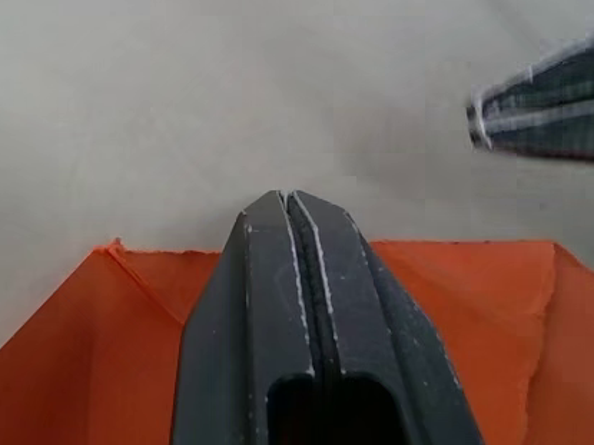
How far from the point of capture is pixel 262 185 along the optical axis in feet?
0.371

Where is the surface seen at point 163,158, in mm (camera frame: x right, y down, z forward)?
(-26, -13, 108)

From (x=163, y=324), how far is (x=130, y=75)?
53 mm

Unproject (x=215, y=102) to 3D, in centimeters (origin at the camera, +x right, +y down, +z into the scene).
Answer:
(-1.7, -2.5, 11.6)

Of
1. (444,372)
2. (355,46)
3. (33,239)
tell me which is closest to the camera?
(444,372)

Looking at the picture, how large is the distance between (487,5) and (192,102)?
92mm

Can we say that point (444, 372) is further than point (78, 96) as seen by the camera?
No

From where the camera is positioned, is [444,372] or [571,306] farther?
[571,306]

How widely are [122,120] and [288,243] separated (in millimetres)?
53

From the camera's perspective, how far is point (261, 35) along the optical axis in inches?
4.98

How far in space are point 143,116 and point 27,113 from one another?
22 millimetres

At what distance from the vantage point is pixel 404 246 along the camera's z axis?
0.114 m

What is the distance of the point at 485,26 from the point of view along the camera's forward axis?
0.496 ft

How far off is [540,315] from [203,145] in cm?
7.0

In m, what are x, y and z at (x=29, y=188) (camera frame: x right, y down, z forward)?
(-0.048, -0.006, 0.096)

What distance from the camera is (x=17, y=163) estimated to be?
9.7 centimetres

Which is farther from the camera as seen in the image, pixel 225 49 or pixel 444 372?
pixel 225 49

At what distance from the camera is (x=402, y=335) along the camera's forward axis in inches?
2.57

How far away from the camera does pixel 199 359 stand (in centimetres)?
6.2

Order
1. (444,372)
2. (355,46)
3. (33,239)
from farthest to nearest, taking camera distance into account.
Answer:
1. (355,46)
2. (33,239)
3. (444,372)

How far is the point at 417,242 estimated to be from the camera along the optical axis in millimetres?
115

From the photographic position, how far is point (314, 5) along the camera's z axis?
13.5 centimetres
